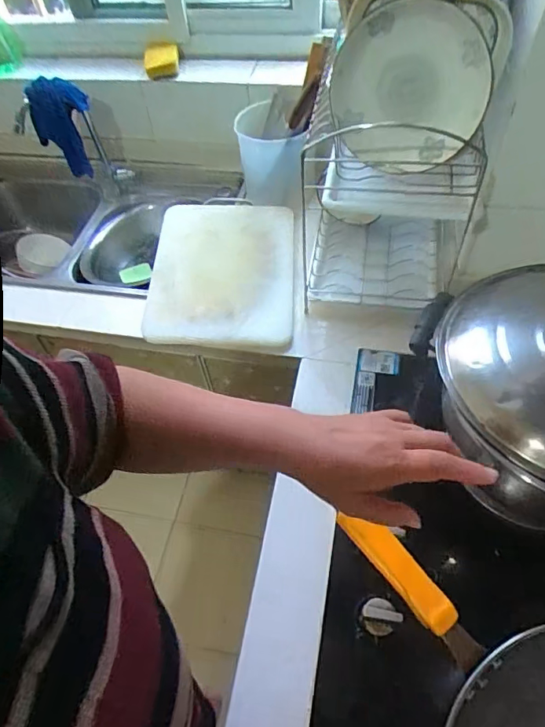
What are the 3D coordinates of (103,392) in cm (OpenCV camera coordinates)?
(-14.0, 2.4, 40.6)

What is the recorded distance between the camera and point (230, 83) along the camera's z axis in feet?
3.376

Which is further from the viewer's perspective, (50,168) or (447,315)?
(50,168)

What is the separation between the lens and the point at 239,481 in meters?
1.506

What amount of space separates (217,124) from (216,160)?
8.2 centimetres

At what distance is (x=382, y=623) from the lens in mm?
567

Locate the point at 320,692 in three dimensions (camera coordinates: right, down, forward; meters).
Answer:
(0.057, 0.387, 0.577)

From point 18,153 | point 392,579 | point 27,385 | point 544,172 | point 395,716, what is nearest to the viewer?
point 27,385

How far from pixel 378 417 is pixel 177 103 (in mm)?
993

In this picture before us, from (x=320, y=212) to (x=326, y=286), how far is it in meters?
0.201

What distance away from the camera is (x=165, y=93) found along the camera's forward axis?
1100mm

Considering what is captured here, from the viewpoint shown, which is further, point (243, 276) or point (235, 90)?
point (235, 90)

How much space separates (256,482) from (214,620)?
1.275 ft

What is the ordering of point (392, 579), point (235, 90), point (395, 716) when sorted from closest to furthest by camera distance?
1. point (392, 579)
2. point (395, 716)
3. point (235, 90)

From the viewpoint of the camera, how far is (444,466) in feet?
1.151

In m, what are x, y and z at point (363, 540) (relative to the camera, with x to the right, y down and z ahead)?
(0.085, 0.165, 0.458)

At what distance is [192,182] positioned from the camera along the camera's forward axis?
122.4 cm

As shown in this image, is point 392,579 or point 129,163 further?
point 129,163

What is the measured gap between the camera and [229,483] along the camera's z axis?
1512 mm

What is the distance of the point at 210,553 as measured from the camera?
1.416 meters

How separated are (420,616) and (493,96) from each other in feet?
2.015

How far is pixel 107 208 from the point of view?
1.154 metres

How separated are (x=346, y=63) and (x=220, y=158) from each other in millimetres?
545
